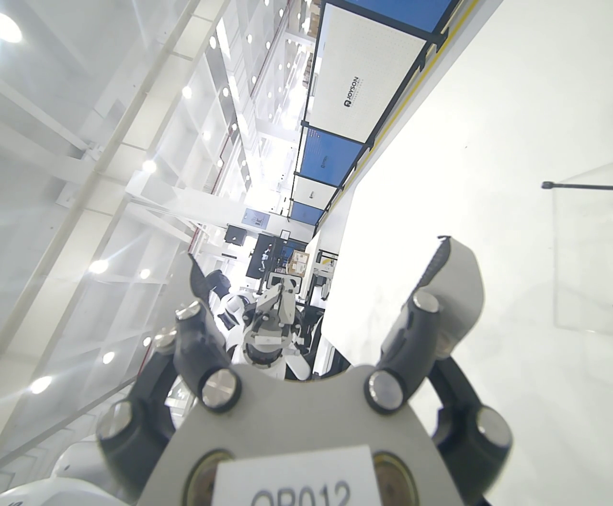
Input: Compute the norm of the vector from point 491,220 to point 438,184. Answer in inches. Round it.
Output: It comes to 5 in.
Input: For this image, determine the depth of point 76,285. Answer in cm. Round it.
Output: The depth is 250 cm.
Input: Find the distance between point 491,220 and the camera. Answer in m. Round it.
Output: Point 491,220 sits about 0.22 m away.
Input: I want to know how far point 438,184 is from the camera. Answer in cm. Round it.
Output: 33 cm or so.
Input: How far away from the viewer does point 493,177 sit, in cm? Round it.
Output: 23 cm from the camera.
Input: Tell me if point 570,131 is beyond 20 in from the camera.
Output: No.
